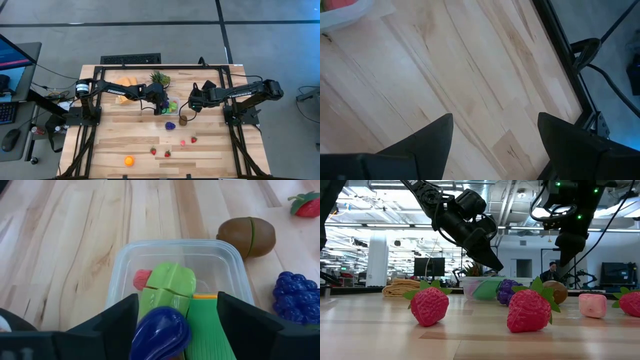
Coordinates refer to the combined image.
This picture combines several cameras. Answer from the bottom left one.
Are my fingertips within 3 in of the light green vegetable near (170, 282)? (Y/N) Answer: Y
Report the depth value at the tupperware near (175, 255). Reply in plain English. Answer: The tupperware near (175, 255) lies at roughly 6.8 in from the camera.
